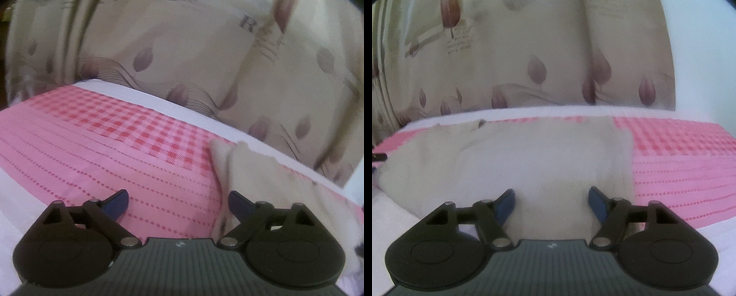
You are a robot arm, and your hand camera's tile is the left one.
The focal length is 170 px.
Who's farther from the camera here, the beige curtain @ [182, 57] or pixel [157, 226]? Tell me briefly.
That's the beige curtain @ [182, 57].
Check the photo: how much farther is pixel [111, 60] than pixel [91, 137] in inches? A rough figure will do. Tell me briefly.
8 inches more distance.
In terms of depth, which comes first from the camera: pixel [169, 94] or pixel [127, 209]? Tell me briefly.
Going with pixel [127, 209].
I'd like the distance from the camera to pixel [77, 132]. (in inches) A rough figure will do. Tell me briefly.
Close to 8 inches.
